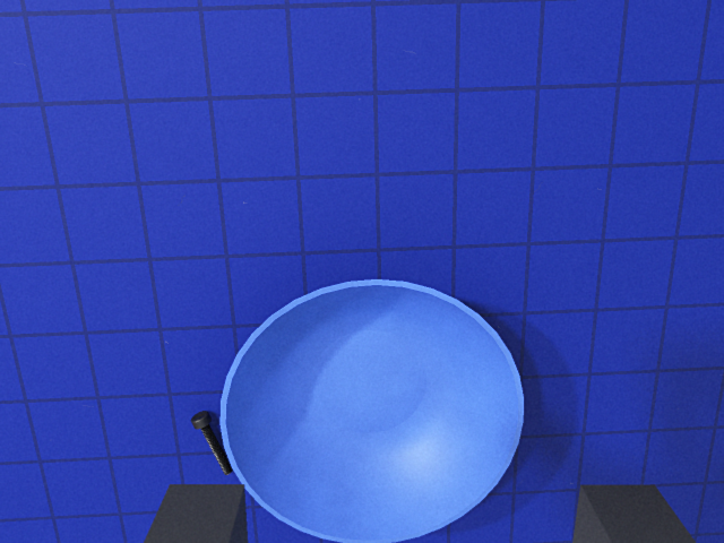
If you stretched a string from the bowl at column 371, row 412 straight to the bolt at column 204, row 425, how long would it be? -> 0.101 m
Is the bowl at column 371, row 412 out past 0.2 m from the camera? Write 1 for yes and 0 for no. -> 1
Work out how far the bolt at column 204, row 425 is from the camera's viewpoint. -> 0.371 m
Tell me which of the point at column 713, row 441 and the point at column 533, row 54 is more distant from the lens. -> the point at column 713, row 441
Report the depth value at the point at column 454, row 68. -> 0.321 m
is the point at column 327, row 226 further away than 0.7 m from cam
Write 1 for yes and 0 for no. -> 0
Straight-line distance, the point at column 587, row 214 to the point at column 307, row 209? -> 0.157 m
